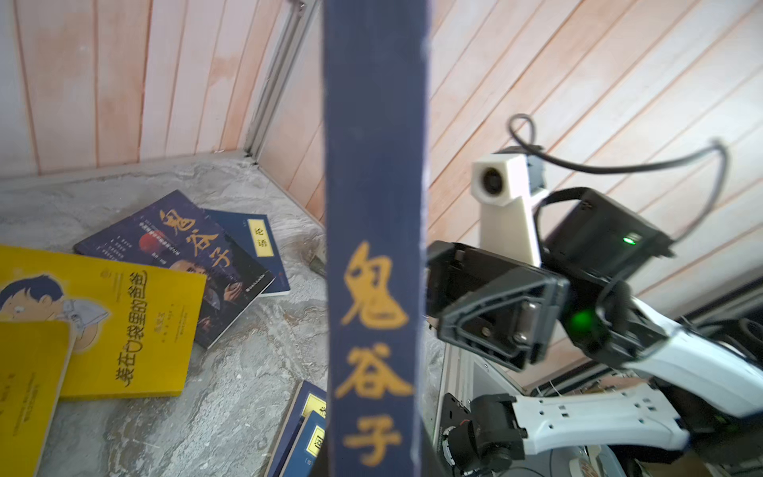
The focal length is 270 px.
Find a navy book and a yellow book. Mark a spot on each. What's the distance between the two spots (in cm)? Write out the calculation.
Navy book: at (247, 227), depth ≈ 52.0 cm
Yellow book: at (131, 307), depth ≈ 31.4 cm
Difference across the image ≈ 10.7 cm
Depth difference = 52.0 - 31.4 = 20.6 cm
Distance = √(difference across the image² + depth difference²) = √(10.7² + 20.6²) = 23.2 cm
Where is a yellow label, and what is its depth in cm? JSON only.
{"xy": [263, 247], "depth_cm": 51.2}
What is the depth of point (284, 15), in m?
0.553
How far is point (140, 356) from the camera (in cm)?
29.7
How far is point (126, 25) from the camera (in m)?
0.365
